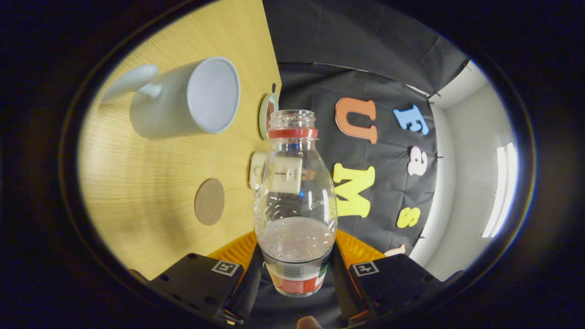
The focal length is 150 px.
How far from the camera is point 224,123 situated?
132mm

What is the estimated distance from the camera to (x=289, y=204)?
0.285ft

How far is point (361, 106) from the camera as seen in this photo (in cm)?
85.8

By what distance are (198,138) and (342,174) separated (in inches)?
30.16

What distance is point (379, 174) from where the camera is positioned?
88.5 centimetres

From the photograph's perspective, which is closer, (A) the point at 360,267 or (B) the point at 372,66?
(A) the point at 360,267

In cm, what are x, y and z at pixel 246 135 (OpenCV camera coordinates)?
(-14.8, -11.7, 40.9)

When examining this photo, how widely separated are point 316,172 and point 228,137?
0.995 ft

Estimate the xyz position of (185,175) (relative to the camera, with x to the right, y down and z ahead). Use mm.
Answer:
(-186, 11, 201)

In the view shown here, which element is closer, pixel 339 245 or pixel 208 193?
pixel 339 245

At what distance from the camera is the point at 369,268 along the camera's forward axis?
59 mm

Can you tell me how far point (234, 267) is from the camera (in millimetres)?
63

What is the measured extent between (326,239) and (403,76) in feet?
4.802

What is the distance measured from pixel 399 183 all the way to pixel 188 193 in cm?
117.9

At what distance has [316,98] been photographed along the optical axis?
814mm

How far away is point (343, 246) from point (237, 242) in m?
0.084

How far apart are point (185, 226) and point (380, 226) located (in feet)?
3.695

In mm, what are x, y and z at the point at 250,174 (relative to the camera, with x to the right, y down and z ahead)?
(-146, 15, 453)

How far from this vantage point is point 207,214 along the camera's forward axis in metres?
0.258

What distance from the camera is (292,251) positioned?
86 mm

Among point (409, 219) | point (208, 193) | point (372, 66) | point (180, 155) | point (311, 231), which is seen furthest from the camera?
point (409, 219)

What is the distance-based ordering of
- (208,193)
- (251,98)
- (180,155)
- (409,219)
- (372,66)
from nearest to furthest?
(180,155) → (208,193) → (251,98) → (372,66) → (409,219)

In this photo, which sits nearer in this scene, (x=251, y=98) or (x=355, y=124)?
(x=251, y=98)
